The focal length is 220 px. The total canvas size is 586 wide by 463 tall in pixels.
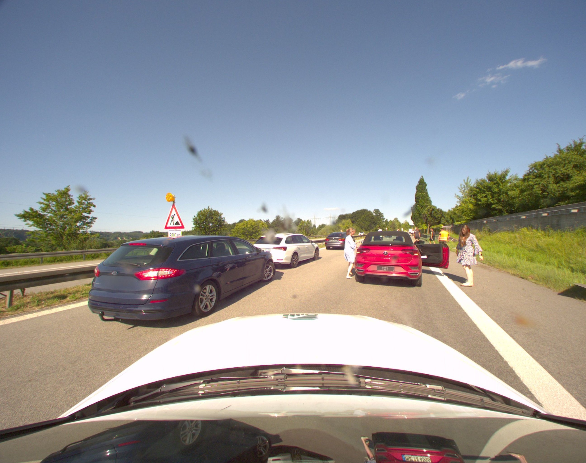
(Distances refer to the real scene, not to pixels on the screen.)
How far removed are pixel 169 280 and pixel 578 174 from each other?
74.4ft

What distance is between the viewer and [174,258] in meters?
3.58

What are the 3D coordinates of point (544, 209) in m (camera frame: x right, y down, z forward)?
(16.03, -1.30, 14.24)

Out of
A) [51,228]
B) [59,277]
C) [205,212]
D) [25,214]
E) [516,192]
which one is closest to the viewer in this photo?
[59,277]

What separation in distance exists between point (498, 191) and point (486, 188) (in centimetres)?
107

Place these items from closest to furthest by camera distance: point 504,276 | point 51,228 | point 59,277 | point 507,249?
1. point 59,277
2. point 504,276
3. point 507,249
4. point 51,228

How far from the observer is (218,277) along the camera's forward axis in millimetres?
4409

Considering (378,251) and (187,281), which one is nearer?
(187,281)

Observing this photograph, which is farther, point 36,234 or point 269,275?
point 36,234

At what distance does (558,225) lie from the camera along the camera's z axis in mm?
12967

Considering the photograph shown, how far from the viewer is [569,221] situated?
1213cm

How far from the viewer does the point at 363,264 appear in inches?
237

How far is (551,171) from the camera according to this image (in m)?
14.6

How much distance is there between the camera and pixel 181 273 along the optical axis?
3629 mm

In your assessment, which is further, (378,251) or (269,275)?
(269,275)

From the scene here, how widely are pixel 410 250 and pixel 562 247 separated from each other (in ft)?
34.0

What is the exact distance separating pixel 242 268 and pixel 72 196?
82.1ft

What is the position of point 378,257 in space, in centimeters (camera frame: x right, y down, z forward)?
(221, 73, 595)

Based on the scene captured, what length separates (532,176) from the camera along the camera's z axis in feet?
50.6

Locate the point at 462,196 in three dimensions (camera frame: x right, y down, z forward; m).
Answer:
(26.78, -5.34, 35.44)

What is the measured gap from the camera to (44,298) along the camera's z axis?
510 centimetres

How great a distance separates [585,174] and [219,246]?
19.5 metres

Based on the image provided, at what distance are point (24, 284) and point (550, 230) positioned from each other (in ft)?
71.4
